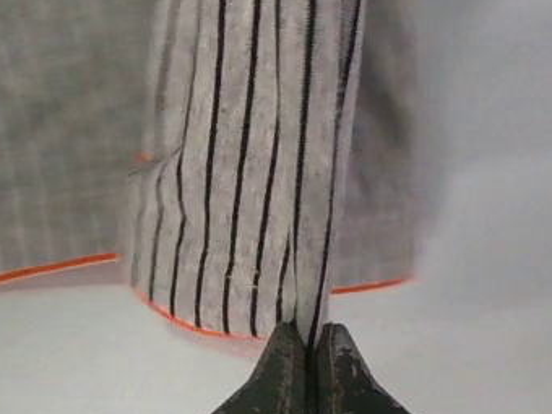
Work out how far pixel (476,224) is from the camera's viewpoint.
About 9.5 inches from the camera.
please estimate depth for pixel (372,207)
Approximately 8.9 inches.
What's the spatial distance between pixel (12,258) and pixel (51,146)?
Around 1.3 inches.
